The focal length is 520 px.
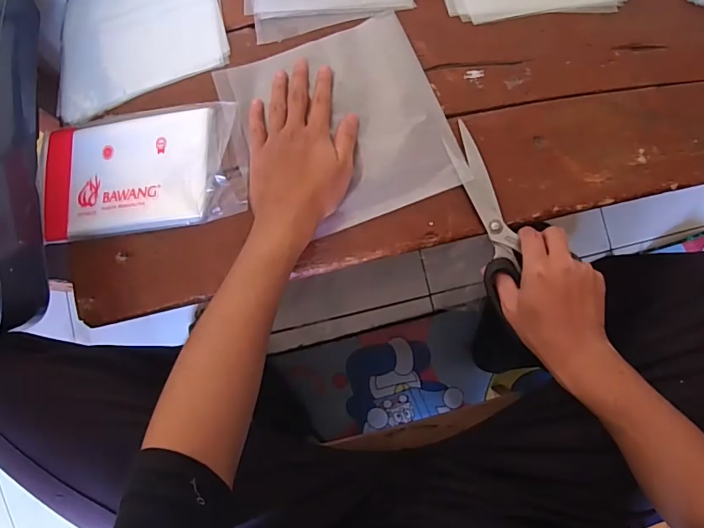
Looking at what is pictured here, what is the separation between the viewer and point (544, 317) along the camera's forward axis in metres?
0.392

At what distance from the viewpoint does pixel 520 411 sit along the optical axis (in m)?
0.504

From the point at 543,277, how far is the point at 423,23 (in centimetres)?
29.2

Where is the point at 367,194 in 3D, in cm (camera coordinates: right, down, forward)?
(1.4, -6.5, 47.9)

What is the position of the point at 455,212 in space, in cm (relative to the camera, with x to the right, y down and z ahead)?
(9.6, -4.8, 47.3)

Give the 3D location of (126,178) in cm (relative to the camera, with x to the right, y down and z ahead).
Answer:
(-23.4, -8.8, 49.1)

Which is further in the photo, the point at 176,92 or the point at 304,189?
the point at 176,92

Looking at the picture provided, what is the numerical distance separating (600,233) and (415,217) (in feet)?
1.428

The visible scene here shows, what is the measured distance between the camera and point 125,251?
1.593ft

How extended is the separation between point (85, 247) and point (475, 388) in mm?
557

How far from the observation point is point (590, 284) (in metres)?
0.392

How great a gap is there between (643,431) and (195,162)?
470mm

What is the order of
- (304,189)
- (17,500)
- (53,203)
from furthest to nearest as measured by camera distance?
(17,500) → (53,203) → (304,189)

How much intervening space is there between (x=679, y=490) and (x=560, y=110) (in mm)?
375

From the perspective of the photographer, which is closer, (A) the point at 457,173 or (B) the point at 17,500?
(A) the point at 457,173

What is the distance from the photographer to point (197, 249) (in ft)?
1.607

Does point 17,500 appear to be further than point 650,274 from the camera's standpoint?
Yes

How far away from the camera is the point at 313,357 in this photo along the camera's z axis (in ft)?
2.490

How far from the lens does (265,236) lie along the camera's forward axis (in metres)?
0.424

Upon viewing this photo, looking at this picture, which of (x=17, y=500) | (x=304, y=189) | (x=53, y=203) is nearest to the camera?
(x=304, y=189)

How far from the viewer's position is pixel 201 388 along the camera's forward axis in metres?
0.355

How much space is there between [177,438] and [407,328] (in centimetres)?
46.4

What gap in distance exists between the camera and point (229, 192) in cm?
47.0
